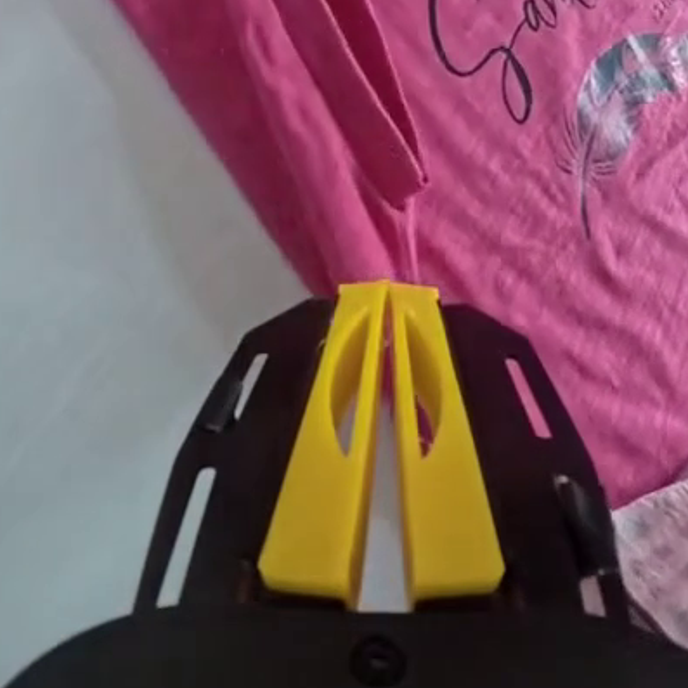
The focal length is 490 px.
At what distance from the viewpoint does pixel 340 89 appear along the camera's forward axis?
20.4 centimetres

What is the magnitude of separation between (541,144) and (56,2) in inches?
11.08

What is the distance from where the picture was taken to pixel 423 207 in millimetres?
241

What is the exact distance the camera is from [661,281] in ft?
0.897

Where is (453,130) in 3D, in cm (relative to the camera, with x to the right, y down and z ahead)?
(5.7, -11.2, 23.7)

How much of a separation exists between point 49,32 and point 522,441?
0.920ft

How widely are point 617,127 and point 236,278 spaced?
0.807ft

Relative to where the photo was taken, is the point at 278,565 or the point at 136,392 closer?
the point at 278,565

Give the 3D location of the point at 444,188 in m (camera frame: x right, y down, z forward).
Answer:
(0.052, -0.081, 0.241)

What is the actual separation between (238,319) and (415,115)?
13.9cm

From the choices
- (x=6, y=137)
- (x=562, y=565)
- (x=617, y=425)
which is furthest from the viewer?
(x=617, y=425)

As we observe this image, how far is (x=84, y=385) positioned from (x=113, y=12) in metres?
0.193

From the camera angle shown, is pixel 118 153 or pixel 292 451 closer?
pixel 292 451

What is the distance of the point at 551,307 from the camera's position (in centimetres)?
26.2

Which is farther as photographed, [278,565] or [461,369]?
[461,369]

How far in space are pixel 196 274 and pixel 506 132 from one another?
0.182m

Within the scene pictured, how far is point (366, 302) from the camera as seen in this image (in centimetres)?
11.4

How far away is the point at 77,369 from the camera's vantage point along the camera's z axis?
23.6cm

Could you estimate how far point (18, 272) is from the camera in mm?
218

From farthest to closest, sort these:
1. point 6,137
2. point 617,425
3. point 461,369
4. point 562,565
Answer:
point 617,425 > point 6,137 > point 461,369 > point 562,565

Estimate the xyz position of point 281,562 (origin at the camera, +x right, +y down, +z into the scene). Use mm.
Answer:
(-9, 31, 67)

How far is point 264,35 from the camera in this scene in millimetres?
196

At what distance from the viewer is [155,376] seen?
0.794 ft
